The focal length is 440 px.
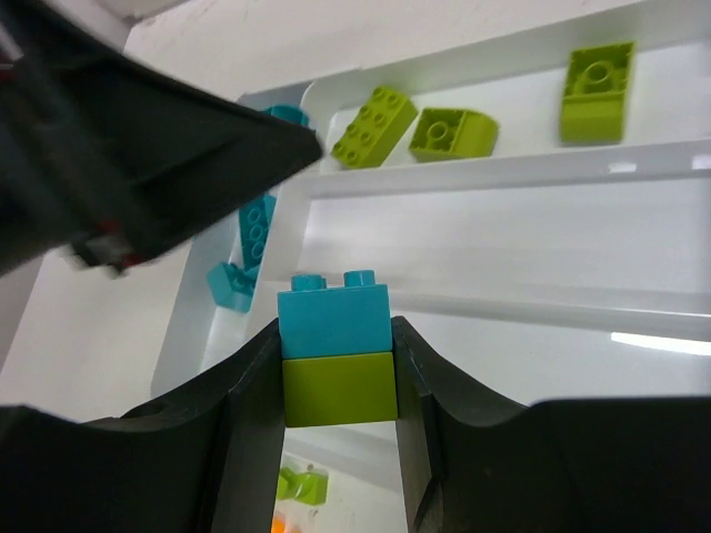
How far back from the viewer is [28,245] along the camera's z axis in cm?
14.5

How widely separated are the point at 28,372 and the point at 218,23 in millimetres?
490

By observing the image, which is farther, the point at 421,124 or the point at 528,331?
the point at 421,124

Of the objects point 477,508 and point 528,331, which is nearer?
point 477,508

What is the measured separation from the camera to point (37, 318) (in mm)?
568

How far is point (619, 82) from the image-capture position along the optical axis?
230 mm

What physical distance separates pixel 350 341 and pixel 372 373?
0.036 ft

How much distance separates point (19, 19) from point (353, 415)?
14.9 centimetres

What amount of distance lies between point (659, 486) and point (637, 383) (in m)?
0.21

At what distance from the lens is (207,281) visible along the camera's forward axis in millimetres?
369

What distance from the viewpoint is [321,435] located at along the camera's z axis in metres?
0.29

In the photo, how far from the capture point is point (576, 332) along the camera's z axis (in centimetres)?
22.3

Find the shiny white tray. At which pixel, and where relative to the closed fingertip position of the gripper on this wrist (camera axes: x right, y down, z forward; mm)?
(500, 167), offset (88, -79, 104)

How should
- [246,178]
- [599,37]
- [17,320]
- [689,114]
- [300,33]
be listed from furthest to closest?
[17,320] → [300,33] → [599,37] → [689,114] → [246,178]

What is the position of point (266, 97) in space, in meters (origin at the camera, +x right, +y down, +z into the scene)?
(-0.077, -0.144, 0.366)

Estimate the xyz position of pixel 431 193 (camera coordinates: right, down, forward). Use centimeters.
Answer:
(4.9, -5.1, 29.2)

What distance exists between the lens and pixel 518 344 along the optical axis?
0.777ft

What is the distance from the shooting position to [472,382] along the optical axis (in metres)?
0.09
